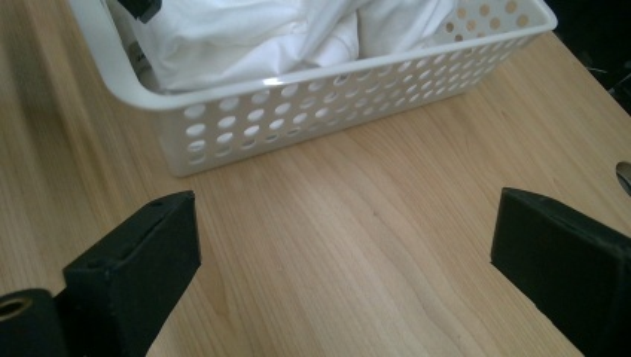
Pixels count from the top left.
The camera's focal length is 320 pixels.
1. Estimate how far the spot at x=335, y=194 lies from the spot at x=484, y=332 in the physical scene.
Roughly 13.2cm.
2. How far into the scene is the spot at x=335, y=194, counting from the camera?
Roughly 22.0cm.
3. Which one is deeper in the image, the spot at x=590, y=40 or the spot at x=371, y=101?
The spot at x=590, y=40.
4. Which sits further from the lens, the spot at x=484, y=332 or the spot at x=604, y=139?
The spot at x=604, y=139.
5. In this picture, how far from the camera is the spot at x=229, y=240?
Roughly 18.8cm.
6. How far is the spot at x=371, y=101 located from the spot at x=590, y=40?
Roughly 219.3cm.
